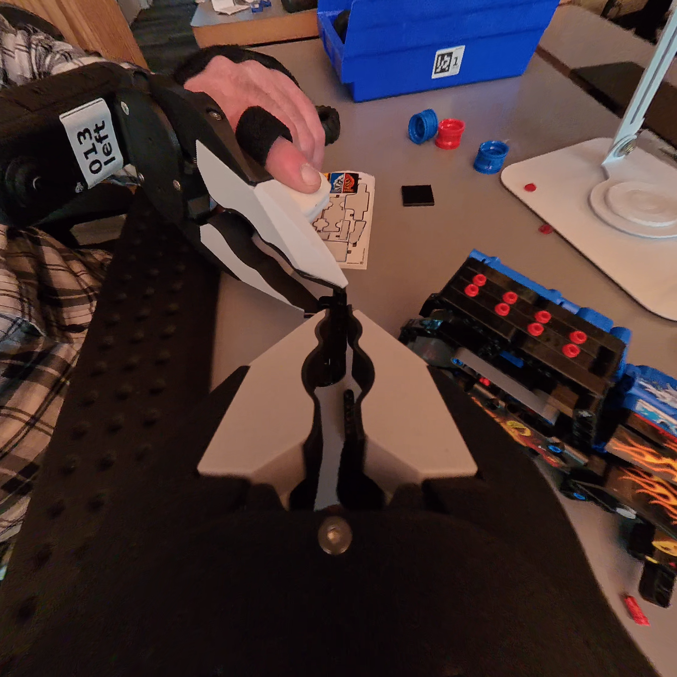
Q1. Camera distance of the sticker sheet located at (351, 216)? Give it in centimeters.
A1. 30.3 cm.

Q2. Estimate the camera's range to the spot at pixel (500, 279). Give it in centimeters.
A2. About 14.0 cm from the camera.

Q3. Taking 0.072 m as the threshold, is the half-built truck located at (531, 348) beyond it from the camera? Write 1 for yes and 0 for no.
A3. 1

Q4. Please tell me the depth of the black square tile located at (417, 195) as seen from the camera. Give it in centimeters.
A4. The camera is 30.8 cm from the black square tile located at (417, 195).

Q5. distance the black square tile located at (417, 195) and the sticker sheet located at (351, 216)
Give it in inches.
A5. Looks like 3.0 in.

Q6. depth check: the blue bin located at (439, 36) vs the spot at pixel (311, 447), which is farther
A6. The blue bin located at (439, 36) sits farther back.

